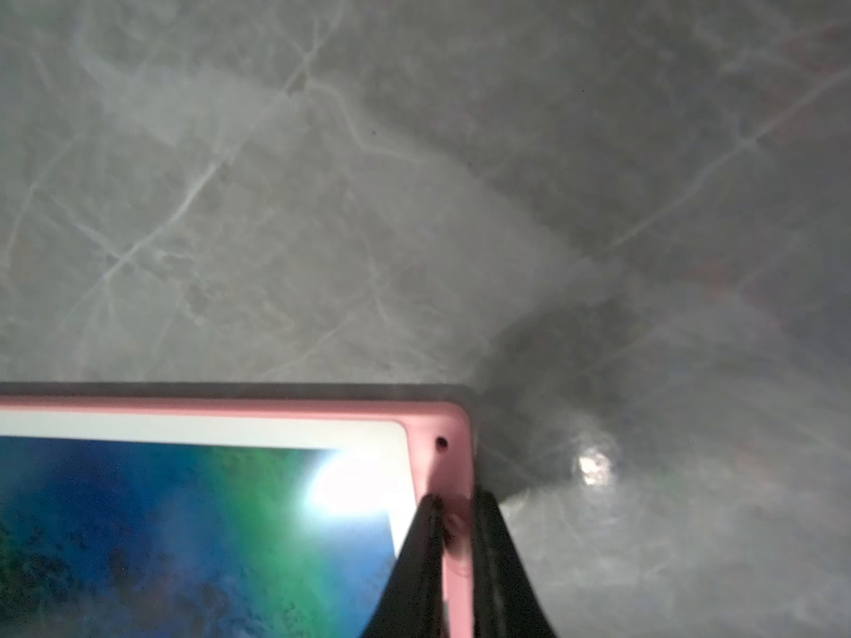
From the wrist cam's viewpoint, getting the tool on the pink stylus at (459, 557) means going down.
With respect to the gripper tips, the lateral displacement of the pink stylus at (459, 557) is 0.2 inches right.
